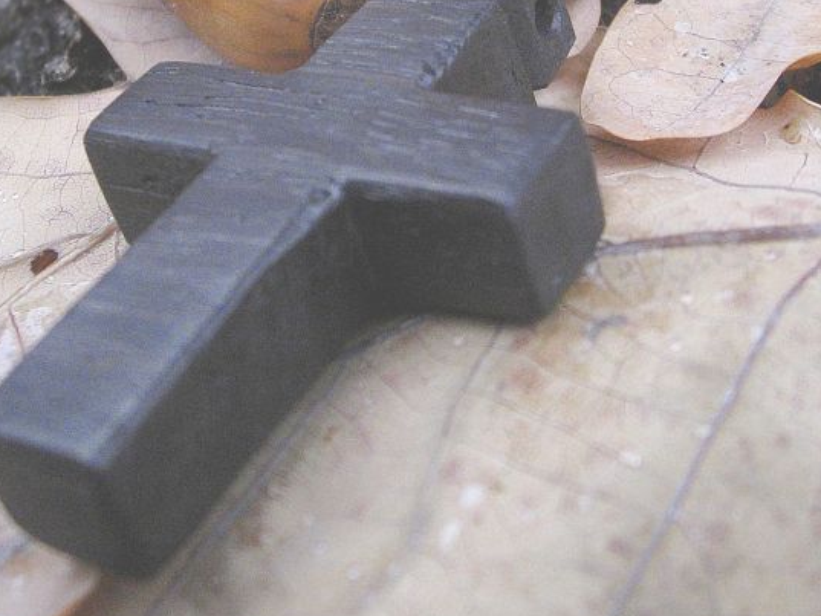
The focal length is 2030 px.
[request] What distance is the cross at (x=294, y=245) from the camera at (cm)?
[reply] ~11.6cm
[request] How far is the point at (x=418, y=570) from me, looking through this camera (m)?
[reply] ~0.112m
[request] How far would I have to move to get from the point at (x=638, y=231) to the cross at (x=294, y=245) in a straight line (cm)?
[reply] ~2.3cm
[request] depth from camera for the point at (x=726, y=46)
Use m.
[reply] ~0.136m
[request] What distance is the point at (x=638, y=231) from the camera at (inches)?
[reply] ~4.9in
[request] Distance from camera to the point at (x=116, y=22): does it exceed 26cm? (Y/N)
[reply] N
